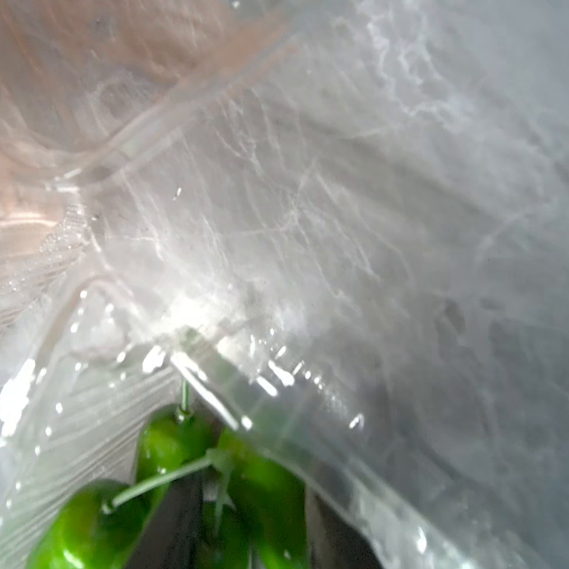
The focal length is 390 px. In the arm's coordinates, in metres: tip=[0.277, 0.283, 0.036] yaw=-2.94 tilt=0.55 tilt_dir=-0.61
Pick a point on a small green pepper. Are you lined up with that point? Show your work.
Small green pepper: pixel (78, 558)
Going straight down, the gripper lands at: (285, 435)
Gap right in the picture ≈ -0.045 m
Gap up in the picture ≈ -0.025 m
Picture right, in the arm's axes = (cos(yaw), sin(yaw)) = (cos(-2.94), sin(-2.94)) = (-0.980, -0.200)
Picture up, in the arm's axes = (-sin(yaw), cos(yaw)) = (0.200, -0.980)
Move = gap right × picture right + gap up × picture up = -0.045 × (-0.980, -0.200) + (-0.025) × (0.200, -0.980) = (0.039, 0.034) m
Goal = tip + move = (0.277, 0.283) + (0.039, 0.034) = (0.316, 0.317) m
Distance to move = √(0.039² + 0.034²) = 0.052 m
Lined up (within 0.02 m)? 0.052 ≥ 0.02, so no
